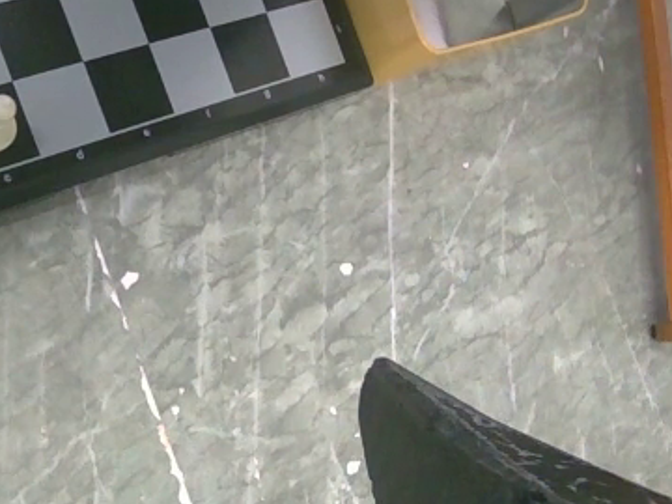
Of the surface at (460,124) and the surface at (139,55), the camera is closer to the surface at (139,55).
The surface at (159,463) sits 33.8 centimetres from the camera.
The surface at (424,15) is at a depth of 44.9 centimetres.
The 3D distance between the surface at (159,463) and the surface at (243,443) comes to 4.1 centimetres.
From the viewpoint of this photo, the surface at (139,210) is 34.6 centimetres away.
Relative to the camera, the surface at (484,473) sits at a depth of 9.8 centimetres.
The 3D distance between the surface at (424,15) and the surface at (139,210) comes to 19.7 centimetres.
